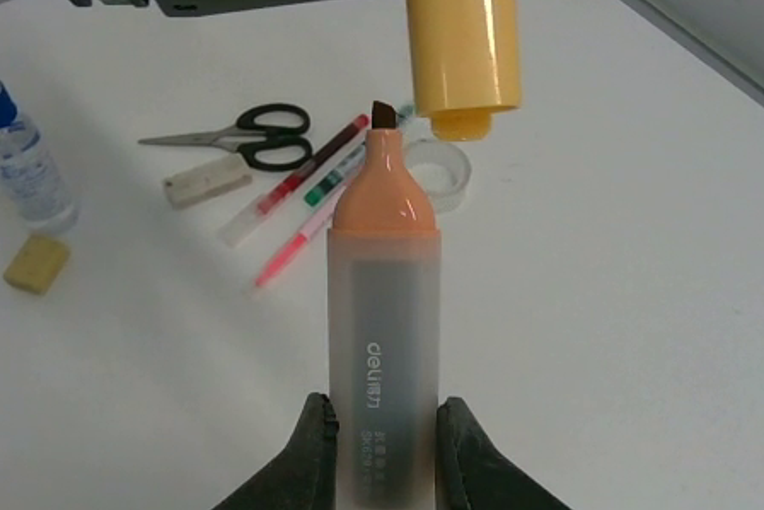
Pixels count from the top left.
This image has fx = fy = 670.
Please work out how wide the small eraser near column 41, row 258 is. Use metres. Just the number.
0.026
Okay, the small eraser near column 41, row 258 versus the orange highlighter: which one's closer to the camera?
orange highlighter
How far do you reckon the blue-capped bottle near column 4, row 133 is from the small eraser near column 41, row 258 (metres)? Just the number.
0.078
